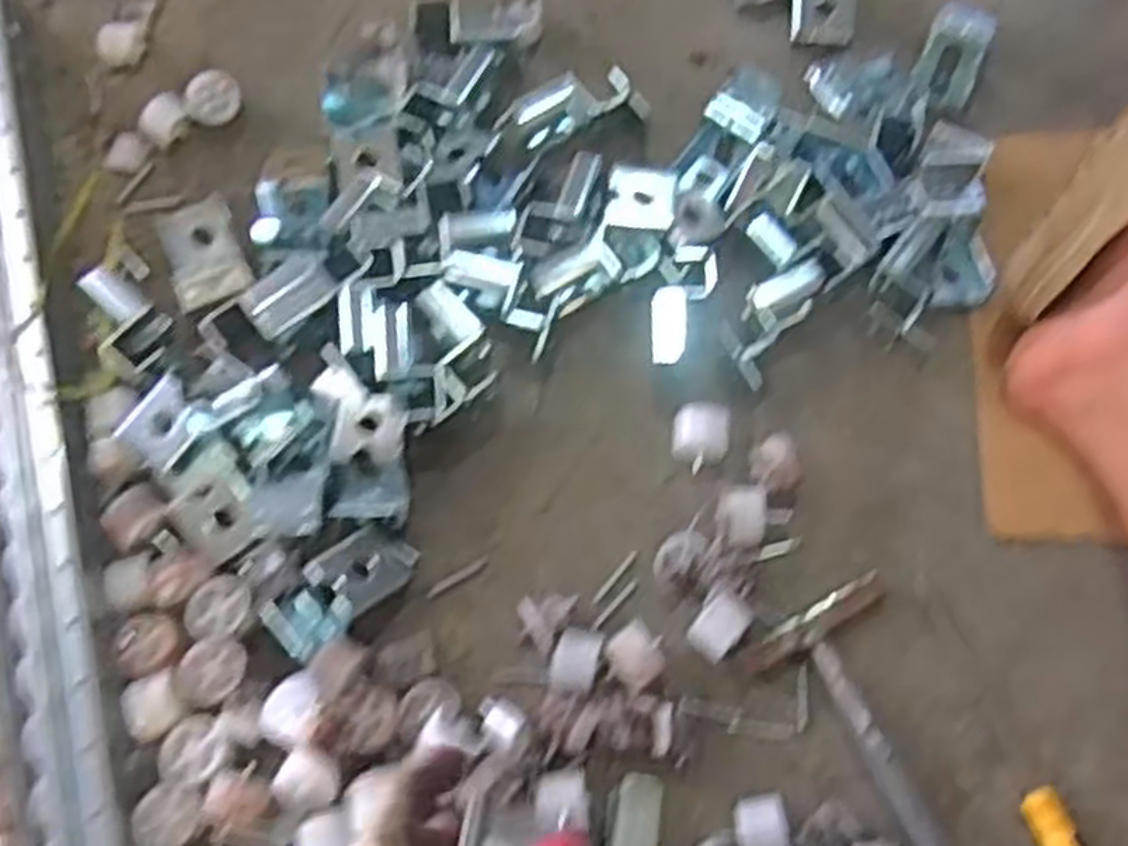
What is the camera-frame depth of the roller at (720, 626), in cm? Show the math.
Opposite edges: (739, 596), (701, 656)
Actual span across the view ~ 4.3 cm
Span in the image = sqrt((739 - 701)**2 + (656 - 596)**2) = 71 px
Focal length ~ 1030 px
Depth = focal length * actual span / span in the image = 1030 * 4.3 / 71 = 62.4 cm
